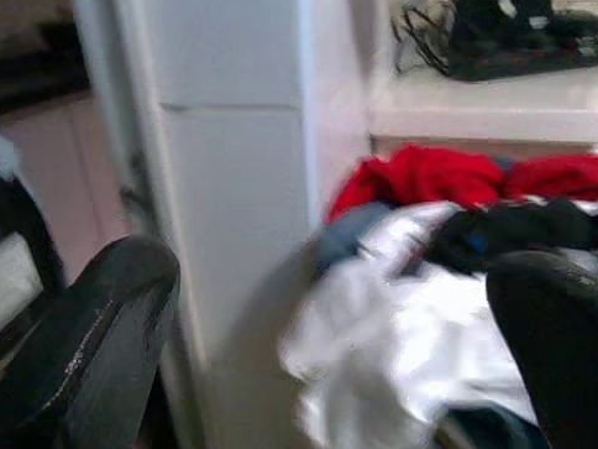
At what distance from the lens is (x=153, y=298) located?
0.09 meters

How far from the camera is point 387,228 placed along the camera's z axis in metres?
0.38

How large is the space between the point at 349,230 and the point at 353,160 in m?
0.17

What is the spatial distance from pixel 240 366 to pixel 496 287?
18.26 inches

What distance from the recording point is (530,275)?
0.09 meters

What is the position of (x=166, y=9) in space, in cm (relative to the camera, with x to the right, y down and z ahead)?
(-10.2, -16.5, 38.2)

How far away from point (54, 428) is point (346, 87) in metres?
0.47

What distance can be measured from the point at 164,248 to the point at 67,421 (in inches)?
1.72

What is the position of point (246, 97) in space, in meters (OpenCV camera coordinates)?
(-0.042, -0.099, 0.394)

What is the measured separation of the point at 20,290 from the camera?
0.40m

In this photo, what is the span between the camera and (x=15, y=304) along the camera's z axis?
39.7 cm

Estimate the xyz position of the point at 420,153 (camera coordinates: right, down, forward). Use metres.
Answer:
(0.110, -0.062, 0.451)

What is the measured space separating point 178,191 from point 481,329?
0.28m

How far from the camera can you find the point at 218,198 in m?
0.45

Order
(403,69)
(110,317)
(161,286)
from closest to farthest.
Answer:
(110,317) → (161,286) → (403,69)

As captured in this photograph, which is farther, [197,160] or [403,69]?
[403,69]

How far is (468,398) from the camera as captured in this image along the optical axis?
265 millimetres

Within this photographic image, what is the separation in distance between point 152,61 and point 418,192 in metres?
0.24

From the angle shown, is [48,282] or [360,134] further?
[360,134]

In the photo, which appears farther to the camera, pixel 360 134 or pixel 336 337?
pixel 360 134

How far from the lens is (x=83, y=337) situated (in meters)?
0.06

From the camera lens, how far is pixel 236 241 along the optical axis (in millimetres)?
459

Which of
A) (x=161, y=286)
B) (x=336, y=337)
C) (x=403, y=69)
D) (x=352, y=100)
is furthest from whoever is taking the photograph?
(x=403, y=69)
